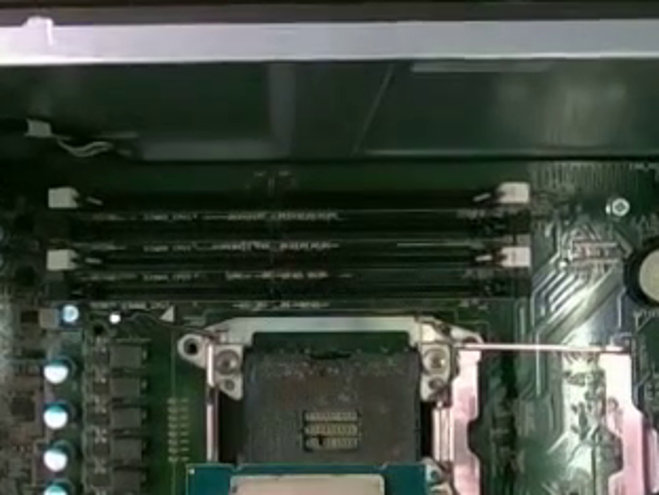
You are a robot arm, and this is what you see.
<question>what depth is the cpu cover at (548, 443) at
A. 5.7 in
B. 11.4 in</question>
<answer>B. 11.4 in</answer>
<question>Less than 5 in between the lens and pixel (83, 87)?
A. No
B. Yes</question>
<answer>A. No</answer>
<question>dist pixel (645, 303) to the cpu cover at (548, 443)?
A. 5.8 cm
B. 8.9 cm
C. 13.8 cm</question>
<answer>A. 5.8 cm</answer>
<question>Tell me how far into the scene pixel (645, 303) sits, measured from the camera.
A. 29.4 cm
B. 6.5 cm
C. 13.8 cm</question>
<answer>A. 29.4 cm</answer>
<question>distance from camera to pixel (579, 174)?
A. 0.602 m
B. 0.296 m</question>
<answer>B. 0.296 m</answer>
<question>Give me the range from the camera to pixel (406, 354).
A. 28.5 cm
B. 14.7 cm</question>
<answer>A. 28.5 cm</answer>
